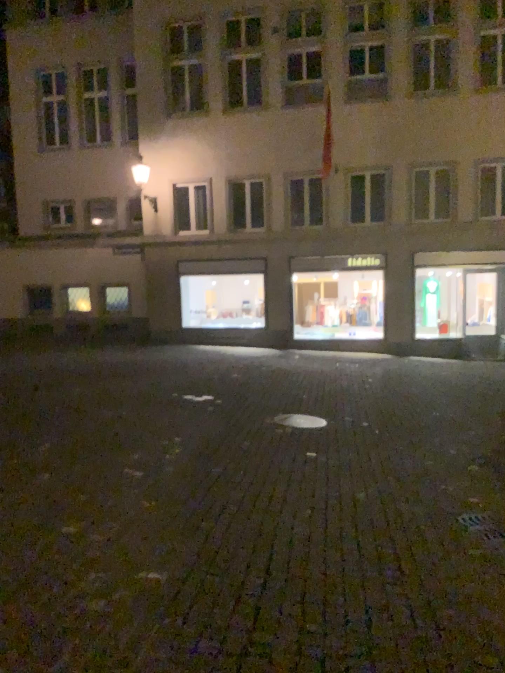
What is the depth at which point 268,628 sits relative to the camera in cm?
279

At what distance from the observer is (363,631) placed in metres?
2.78

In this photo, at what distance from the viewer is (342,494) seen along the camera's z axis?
483 cm

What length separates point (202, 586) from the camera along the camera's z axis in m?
3.16

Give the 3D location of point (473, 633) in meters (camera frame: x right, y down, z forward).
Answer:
(1.10, 1.50, 2.78)

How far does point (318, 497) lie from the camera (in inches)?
187

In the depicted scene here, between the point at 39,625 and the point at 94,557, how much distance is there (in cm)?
73

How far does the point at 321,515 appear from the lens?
14.2ft

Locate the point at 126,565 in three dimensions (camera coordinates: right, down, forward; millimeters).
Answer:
(-746, 1408, 3359)

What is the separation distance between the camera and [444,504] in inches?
182

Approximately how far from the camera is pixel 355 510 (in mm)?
4461

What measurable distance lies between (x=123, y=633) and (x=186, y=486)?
86.2 inches

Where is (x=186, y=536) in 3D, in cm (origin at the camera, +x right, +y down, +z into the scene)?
(-44, 141, 383)

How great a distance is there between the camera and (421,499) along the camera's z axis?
4.74 metres
